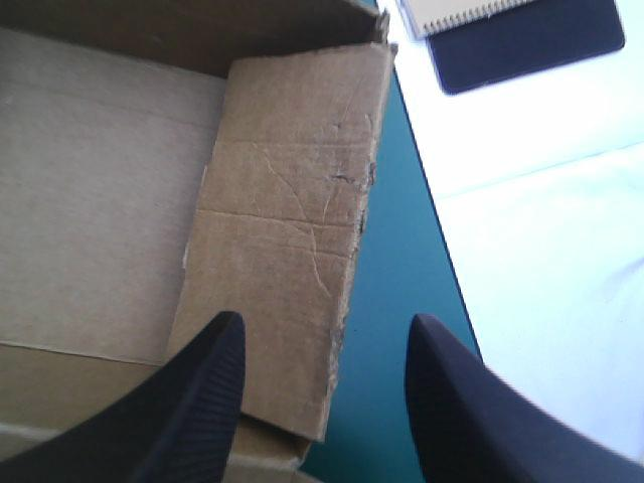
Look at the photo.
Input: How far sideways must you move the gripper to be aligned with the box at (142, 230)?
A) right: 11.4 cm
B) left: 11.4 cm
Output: B
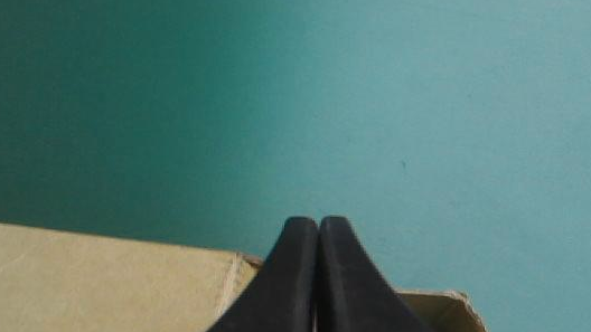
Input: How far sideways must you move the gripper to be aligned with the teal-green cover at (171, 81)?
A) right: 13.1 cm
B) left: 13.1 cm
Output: B
